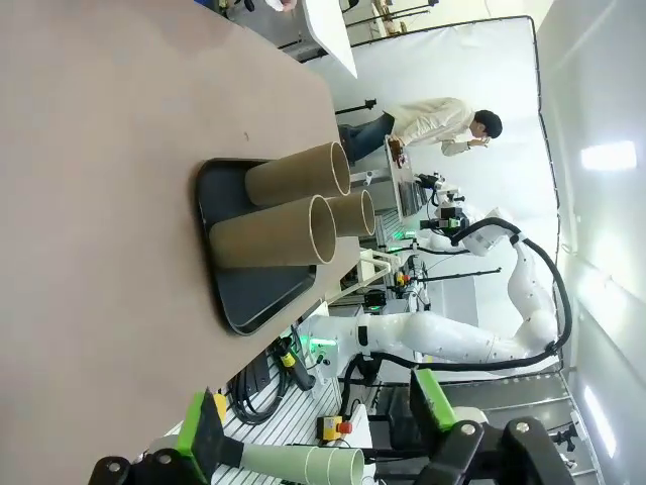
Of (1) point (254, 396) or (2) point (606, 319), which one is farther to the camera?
(2) point (606, 319)

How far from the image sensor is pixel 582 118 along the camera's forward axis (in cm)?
240.2

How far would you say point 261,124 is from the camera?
659mm

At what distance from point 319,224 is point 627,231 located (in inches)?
111.64

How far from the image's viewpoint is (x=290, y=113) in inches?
31.03

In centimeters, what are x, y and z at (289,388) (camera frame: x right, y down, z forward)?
(-7.1, 36.2, 91.5)

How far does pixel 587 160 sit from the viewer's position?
248.6 cm

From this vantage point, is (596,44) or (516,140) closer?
(596,44)

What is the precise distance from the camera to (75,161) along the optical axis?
28.2cm

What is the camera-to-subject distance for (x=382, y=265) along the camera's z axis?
1951 mm

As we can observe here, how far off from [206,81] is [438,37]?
273.6 cm

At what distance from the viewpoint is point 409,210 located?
2.160 m

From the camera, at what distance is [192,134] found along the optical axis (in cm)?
46.0

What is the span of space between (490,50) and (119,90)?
302.0 centimetres

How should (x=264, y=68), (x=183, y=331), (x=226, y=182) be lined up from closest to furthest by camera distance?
(x=183, y=331), (x=226, y=182), (x=264, y=68)

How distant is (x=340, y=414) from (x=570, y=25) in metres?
3.387

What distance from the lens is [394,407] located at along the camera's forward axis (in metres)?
2.847

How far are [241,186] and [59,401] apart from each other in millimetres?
404

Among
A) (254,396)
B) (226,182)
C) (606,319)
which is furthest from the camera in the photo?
(606,319)

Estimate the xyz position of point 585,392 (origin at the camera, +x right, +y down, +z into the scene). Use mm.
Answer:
(2819, 1485, 2892)

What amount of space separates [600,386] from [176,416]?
150.39 inches

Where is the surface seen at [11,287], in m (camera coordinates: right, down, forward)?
(-0.237, 0.029, 0.214)

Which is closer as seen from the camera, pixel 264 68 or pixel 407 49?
pixel 264 68
